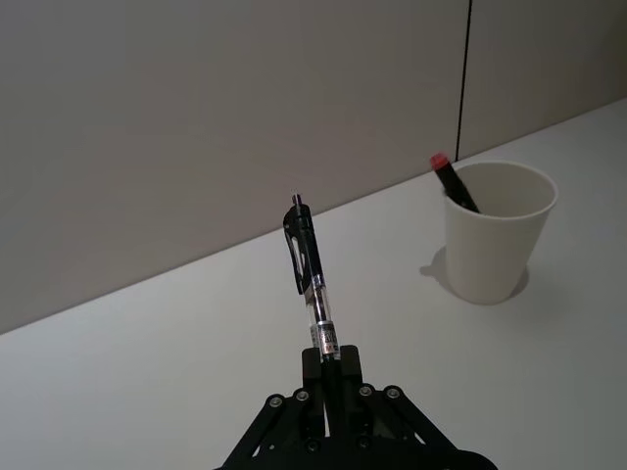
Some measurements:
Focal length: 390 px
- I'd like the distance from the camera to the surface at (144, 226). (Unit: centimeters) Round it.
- 42 centimeters
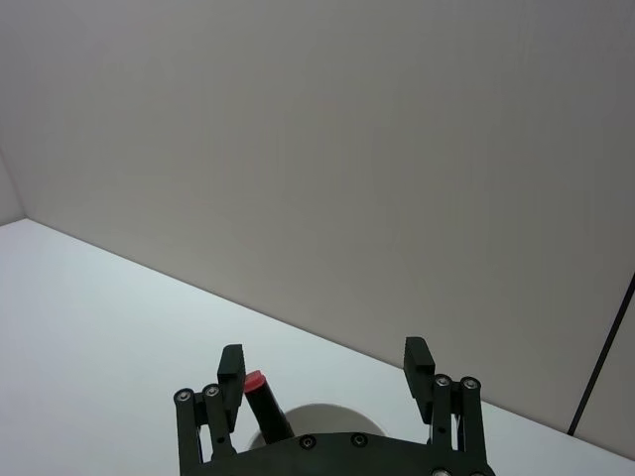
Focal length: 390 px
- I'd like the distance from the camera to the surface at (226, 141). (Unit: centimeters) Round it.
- 42 centimeters
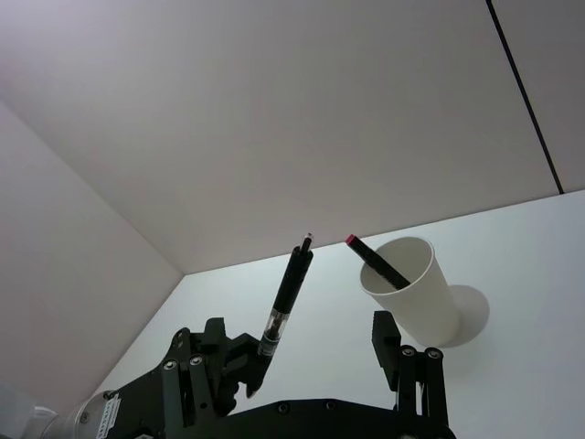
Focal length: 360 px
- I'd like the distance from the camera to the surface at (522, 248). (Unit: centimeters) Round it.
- 45 centimeters
